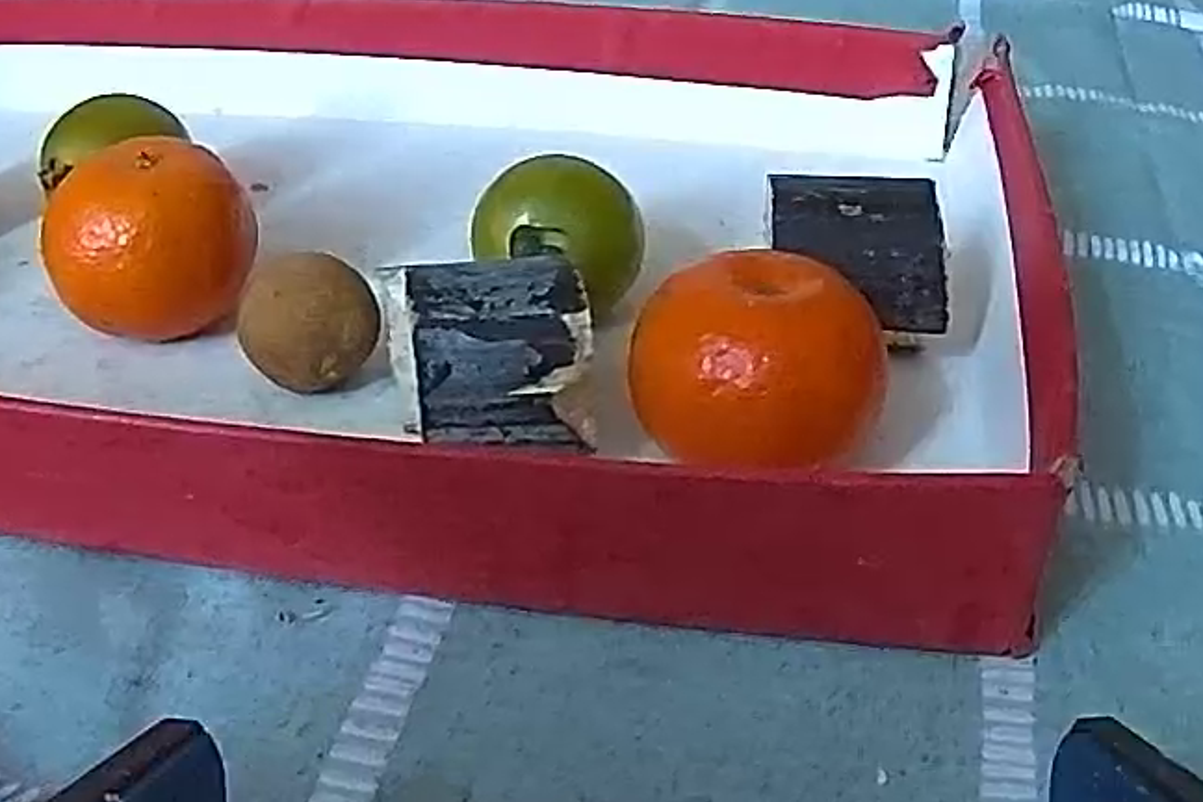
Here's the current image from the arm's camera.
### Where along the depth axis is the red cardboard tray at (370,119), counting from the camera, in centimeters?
Its depth is about 35.6 centimeters.

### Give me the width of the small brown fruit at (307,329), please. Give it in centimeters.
That'd be about 2.6 centimeters.

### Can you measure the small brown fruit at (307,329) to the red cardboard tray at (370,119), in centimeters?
Straight line: 12.6 centimeters.

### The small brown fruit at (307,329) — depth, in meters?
0.246 meters or so.

